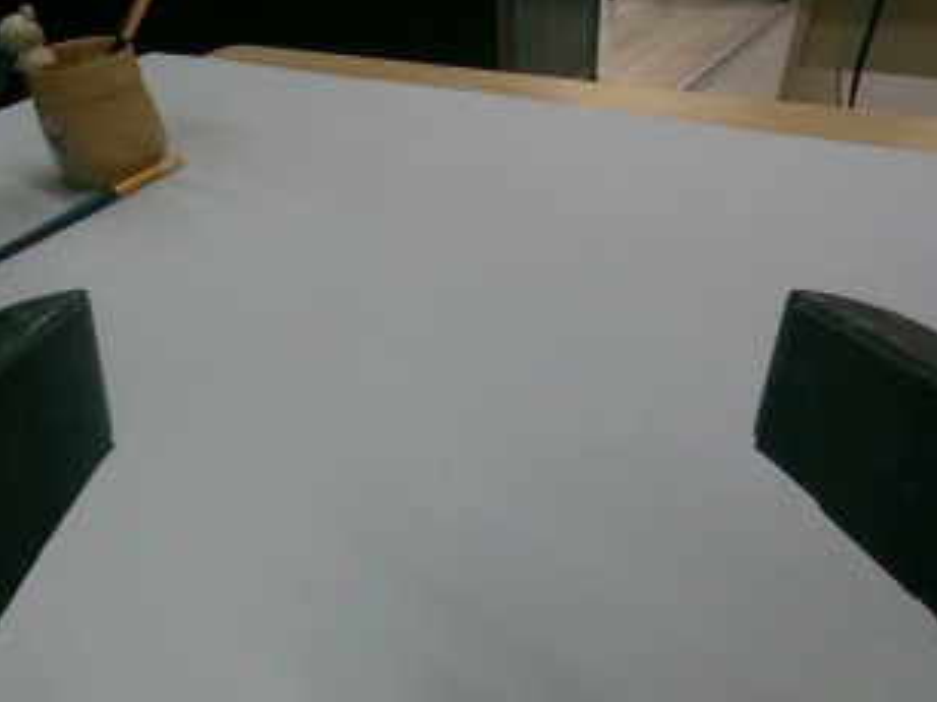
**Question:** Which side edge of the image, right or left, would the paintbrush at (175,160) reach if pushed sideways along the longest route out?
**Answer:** Right.

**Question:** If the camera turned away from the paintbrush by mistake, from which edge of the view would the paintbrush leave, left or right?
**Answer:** Left.

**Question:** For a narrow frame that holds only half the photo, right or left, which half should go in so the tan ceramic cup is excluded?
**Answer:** Right.

